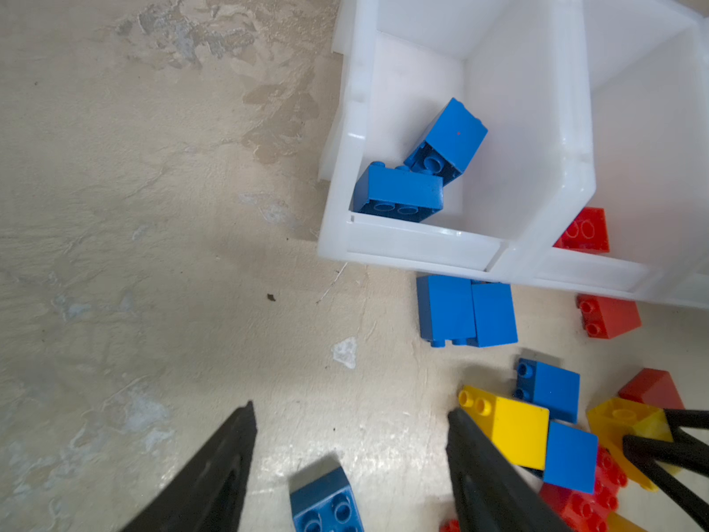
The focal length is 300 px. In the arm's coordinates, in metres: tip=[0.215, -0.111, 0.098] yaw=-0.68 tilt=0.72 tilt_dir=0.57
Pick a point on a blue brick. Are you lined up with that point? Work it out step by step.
Blue brick: at (548, 385)
Spot straight below the gripper: (311, 383)
Error right in the picture ≈ 0.159 m
Error up in the picture ≈ -0.007 m
Picture right, in the arm's axes = (cos(yaw), sin(yaw)) = (cos(-0.68), sin(-0.68)) = (0.778, -0.629)
Picture up, in the arm's axes = (-sin(yaw), cos(yaw)) = (0.629, 0.778)
Move = error right × picture right + error up × picture up = 0.159 × (0.778, -0.629) + (-0.007) × (0.629, 0.778) = (0.119, -0.105) m
New position = tip + move = (0.215, -0.111) + (0.119, -0.105) = (0.334, -0.216) m
Length of the move = √(0.119² + (-0.105)²) = 0.159 m
Lined up (within 0.02 m)? 0.159 ≥ 0.02, so no
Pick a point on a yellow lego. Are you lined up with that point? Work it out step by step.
Yellow lego: at (512, 422)
Spot straight below the gripper: (311, 383)
Error right in the picture ≈ 0.113 m
Error up in the picture ≈ -0.020 m
Picture right, in the arm's axes = (cos(yaw), sin(yaw)) = (cos(-0.68), sin(-0.68)) = (0.778, -0.629)
Picture up, in the arm's axes = (-sin(yaw), cos(yaw)) = (0.629, 0.778)
Move = error right × picture right + error up × picture up = 0.113 × (0.778, -0.629) + (-0.020) × (0.629, 0.778) = (0.075, -0.087) m
New position = tip + move = (0.215, -0.111) + (0.075, -0.087) = (0.290, -0.198) m
Length of the move = √(0.075² + (-0.087)²) = 0.115 m
Lined up (within 0.02 m)? 0.115 ≥ 0.02, so no
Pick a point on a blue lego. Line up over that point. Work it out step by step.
Blue lego: at (453, 137)
Spot straight below the gripper: (311, 383)
Error right in the picture ≈ 0.080 m
Error up in the picture ≈ 0.139 m
Picture right, in the arm's axes = (cos(yaw), sin(yaw)) = (cos(-0.68), sin(-0.68)) = (0.778, -0.629)
Picture up, in the arm's axes = (-sin(yaw), cos(yaw)) = (0.629, 0.778)
Move = error right × picture right + error up × picture up = 0.080 × (0.778, -0.629) + 0.139 × (0.629, 0.778) = (0.150, 0.058) m
New position = tip + move = (0.215, -0.111) + (0.150, 0.058) = (0.365, -0.053) m
Length of the move = √(0.150² + 0.058²) = 0.161 m
Lined up before moving (within 0.02 m)? 0.161 ≥ 0.02, so no
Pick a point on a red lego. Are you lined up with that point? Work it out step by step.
Red lego: at (610, 316)
Spot straight below the gripper: (311, 383)
Error right in the picture ≈ 0.224 m
Error up in the picture ≈ 0.036 m
Picture right, in the arm's axes = (cos(yaw), sin(yaw)) = (cos(-0.68), sin(-0.68)) = (0.778, -0.629)
Picture up, in the arm's axes = (-sin(yaw), cos(yaw)) = (0.629, 0.778)
Move = error right × picture right + error up × picture up = 0.224 × (0.778, -0.629) + 0.036 × (0.629, 0.778) = (0.197, -0.113) m
New position = tip + move = (0.215, -0.111) + (0.197, -0.113) = (0.412, -0.224) m
Length of the move = √(0.197² + (-0.113)²) = 0.227 m
Lined up (within 0.02 m)? 0.227 ≥ 0.02, so no
